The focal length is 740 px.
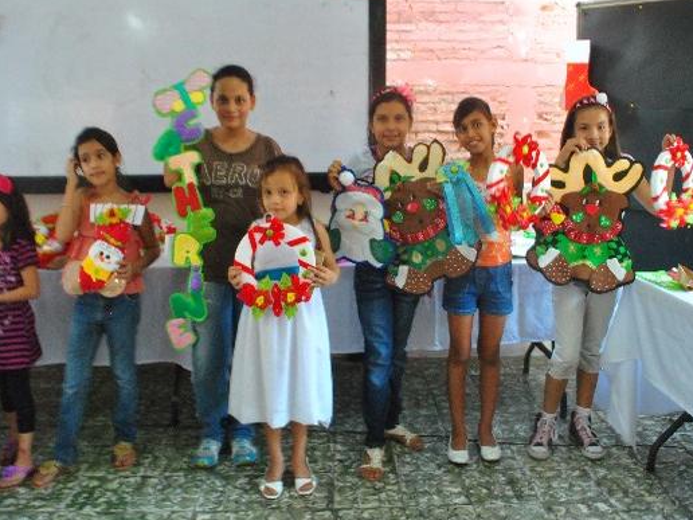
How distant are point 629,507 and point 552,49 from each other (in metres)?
2.67

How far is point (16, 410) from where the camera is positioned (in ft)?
8.90

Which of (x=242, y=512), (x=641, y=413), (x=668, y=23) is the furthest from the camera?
(x=668, y=23)

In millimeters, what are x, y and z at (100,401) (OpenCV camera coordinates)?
(-1193, 682, 3557)

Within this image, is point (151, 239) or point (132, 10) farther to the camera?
point (132, 10)

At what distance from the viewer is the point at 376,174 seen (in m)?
2.62

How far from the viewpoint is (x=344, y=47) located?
3923 millimetres

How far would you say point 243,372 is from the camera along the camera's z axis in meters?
2.53

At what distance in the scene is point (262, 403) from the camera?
255 centimetres

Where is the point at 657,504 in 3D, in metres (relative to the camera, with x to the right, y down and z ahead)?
(1.08, 0.85, 2.59)

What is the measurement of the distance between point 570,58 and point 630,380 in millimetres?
1993

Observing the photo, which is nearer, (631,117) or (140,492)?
(140,492)

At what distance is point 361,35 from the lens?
392 centimetres

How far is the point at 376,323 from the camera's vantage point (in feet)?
8.89

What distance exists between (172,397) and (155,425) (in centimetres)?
14

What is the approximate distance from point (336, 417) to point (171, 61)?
203 centimetres

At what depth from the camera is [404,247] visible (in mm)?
2681

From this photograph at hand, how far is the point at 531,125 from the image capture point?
14.2 ft

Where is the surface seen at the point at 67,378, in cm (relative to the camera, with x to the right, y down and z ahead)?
(-103, 44, 272)

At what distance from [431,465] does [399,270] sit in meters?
0.79

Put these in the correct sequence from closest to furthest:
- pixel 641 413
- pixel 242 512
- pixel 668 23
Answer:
pixel 242 512 → pixel 641 413 → pixel 668 23

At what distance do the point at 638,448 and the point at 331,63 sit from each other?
239 centimetres

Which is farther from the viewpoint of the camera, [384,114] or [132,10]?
[132,10]
